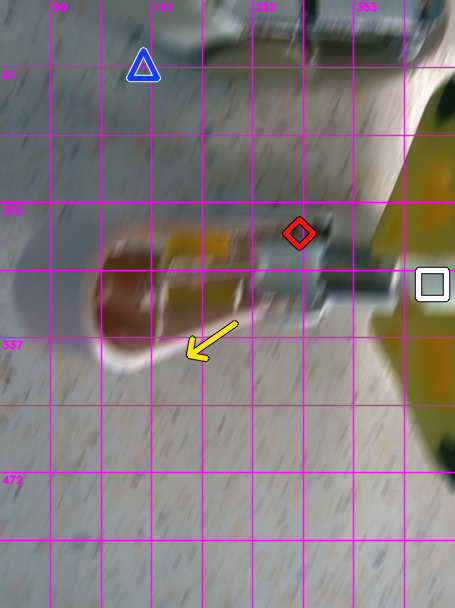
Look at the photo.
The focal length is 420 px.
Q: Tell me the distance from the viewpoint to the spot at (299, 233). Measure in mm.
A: 103 millimetres
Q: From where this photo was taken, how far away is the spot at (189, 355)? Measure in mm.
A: 129 millimetres
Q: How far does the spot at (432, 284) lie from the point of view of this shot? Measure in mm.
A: 95 millimetres
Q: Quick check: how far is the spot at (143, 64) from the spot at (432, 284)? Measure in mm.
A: 94 millimetres
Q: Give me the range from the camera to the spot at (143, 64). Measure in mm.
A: 110 millimetres
